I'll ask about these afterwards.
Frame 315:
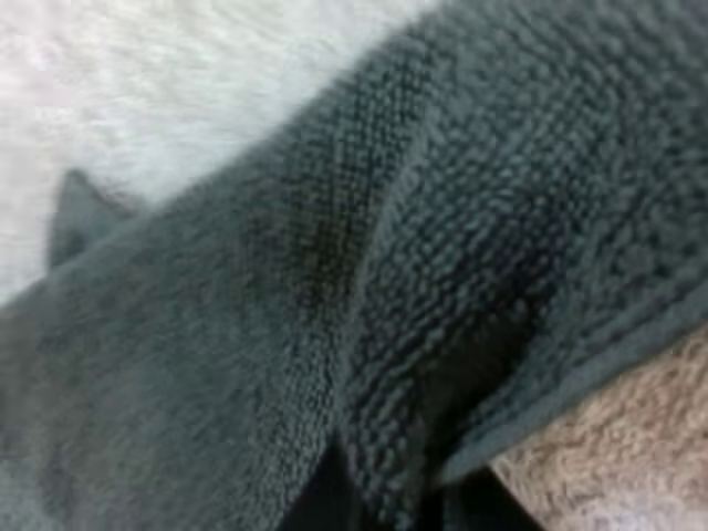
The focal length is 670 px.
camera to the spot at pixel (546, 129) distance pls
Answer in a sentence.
I'd estimate 9.8 cm.
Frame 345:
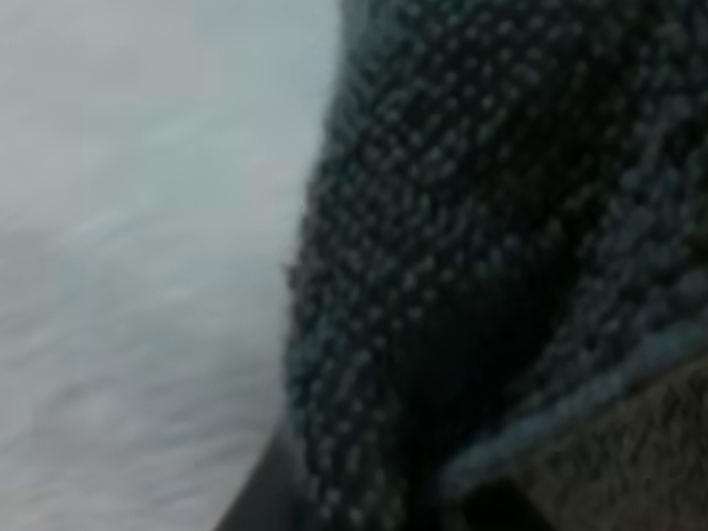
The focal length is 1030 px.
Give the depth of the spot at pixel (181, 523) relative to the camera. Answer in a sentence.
It's about 27.1 cm away.
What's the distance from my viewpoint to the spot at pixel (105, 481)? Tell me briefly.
Approximately 27.4 cm.
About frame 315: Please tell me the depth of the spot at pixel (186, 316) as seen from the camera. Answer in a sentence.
It's about 16.1 cm away.
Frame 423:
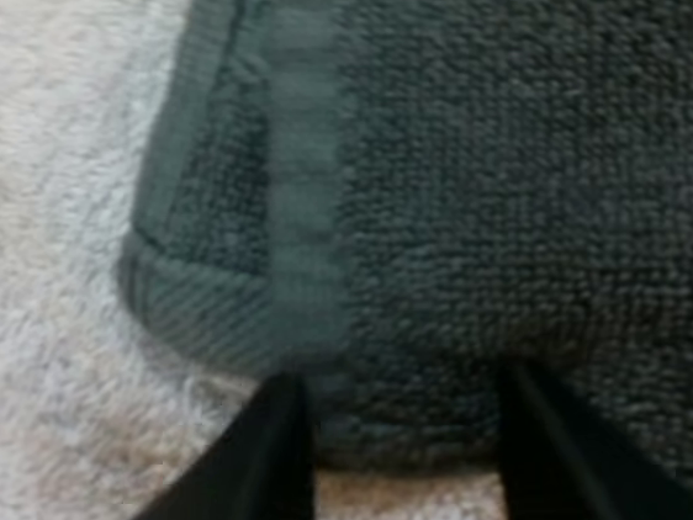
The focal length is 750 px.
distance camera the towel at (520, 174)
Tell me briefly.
Depth: 11.7 cm.
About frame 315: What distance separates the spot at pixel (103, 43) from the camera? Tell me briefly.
Somewhere near 15.3 cm.
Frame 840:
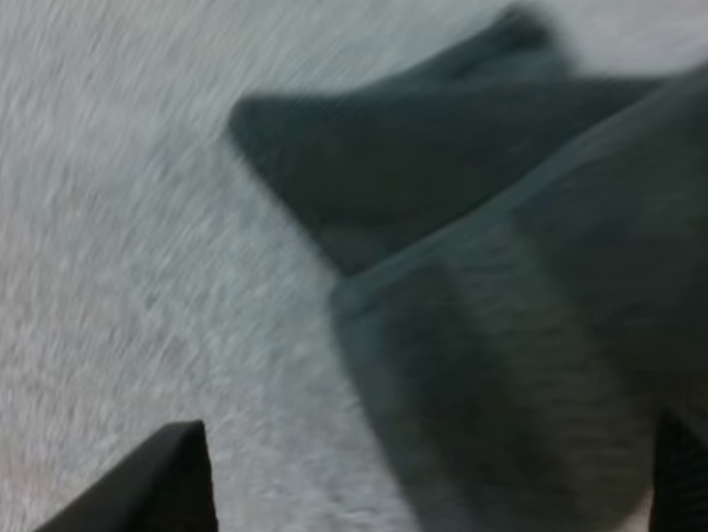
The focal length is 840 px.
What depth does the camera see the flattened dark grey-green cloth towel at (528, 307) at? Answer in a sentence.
The flattened dark grey-green cloth towel at (528, 307) sits about 27.0 cm away.
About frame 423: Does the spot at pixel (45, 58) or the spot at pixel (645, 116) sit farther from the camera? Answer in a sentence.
My answer is the spot at pixel (45, 58).
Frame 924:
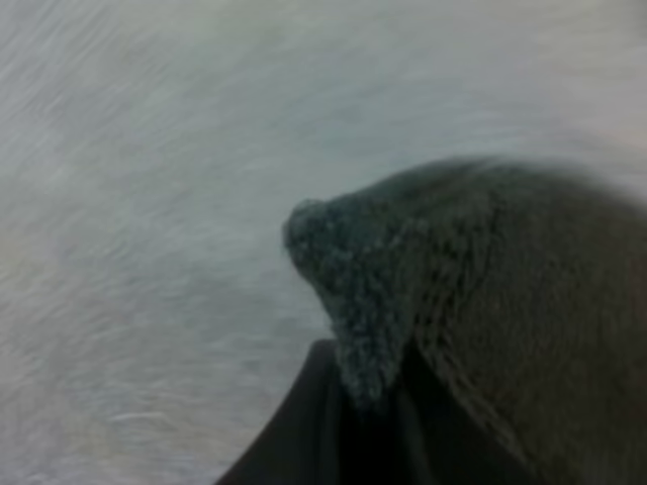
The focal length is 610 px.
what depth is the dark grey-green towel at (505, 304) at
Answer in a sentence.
That's 27.8 cm.
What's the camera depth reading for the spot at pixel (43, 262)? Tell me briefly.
About 35.2 cm.
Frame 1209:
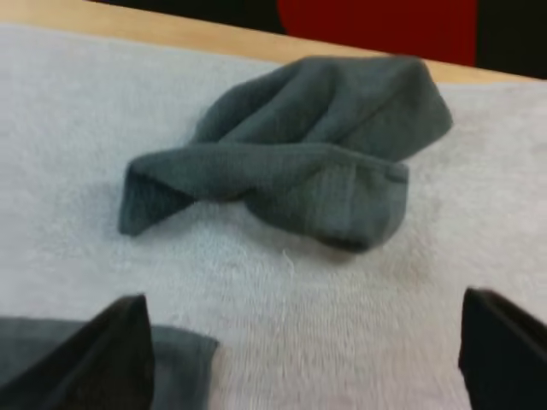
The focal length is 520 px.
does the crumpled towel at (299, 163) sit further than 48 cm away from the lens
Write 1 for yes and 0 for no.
0
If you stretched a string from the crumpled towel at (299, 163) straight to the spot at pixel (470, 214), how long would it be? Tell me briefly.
~14.6 cm
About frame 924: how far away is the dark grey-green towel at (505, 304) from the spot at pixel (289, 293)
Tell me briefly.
Approximately 10.8 cm.
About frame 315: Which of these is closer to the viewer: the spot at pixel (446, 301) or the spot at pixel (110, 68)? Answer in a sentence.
The spot at pixel (446, 301) sits closer.
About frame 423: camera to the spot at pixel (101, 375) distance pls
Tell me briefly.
Estimated at 13.5 cm.
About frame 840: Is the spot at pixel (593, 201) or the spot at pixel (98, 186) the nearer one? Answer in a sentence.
I'd say the spot at pixel (593, 201).
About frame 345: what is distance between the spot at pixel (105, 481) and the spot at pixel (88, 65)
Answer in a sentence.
The distance is about 11.9 cm.
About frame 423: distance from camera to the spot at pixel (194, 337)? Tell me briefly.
12.8 cm or so.
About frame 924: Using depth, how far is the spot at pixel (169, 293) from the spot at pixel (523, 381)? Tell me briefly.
About 18.4 cm.
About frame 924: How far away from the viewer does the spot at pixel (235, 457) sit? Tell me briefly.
Estimated at 30.1 cm.
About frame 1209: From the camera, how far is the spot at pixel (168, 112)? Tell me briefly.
Somewhere near 40.4 cm.
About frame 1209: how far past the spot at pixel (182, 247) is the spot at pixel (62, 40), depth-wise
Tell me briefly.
6.6 cm behind.
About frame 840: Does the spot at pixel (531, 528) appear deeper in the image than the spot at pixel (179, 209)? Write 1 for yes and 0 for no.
0
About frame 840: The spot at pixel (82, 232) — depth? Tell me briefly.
Estimated at 31.8 cm.
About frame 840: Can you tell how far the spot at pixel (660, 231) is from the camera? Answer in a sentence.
It's 27.1 cm away.
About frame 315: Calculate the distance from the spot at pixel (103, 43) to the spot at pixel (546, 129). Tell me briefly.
Straight line: 10.6 cm.
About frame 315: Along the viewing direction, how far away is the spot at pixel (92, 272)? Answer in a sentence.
It's roughly 17.2 cm from the lens.
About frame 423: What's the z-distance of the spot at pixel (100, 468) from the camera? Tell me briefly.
13.5 cm.
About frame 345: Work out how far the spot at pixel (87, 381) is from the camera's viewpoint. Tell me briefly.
Around 27.9 cm.
